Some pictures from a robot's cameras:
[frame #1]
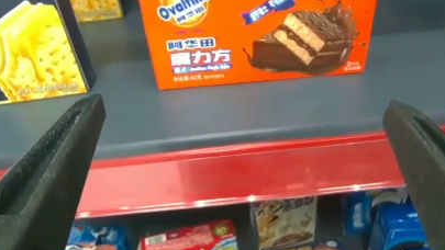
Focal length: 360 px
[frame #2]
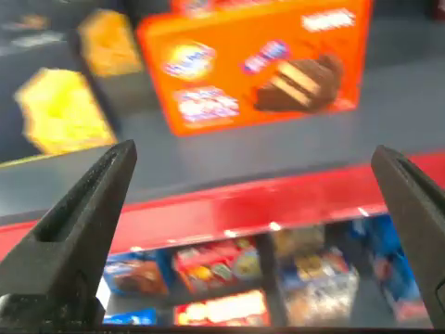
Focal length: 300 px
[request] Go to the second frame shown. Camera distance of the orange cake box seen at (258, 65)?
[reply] 9.8 inches
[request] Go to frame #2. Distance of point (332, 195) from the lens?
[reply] 9.2 inches
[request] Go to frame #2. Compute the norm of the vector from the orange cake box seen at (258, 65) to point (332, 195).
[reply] 4.7 inches
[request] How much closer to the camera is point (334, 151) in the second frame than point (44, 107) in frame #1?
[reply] 2.0 inches
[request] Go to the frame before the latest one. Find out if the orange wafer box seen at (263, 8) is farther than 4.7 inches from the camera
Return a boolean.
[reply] true
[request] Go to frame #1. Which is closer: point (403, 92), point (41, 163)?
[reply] point (41, 163)
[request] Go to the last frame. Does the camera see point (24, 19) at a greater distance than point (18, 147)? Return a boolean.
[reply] true
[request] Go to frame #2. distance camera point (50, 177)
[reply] 11.0 inches
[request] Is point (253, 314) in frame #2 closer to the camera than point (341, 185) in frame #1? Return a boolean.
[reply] false
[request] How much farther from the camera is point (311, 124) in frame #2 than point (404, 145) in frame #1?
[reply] 6.5 inches
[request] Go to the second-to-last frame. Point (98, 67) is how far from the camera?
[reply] 13.4 inches
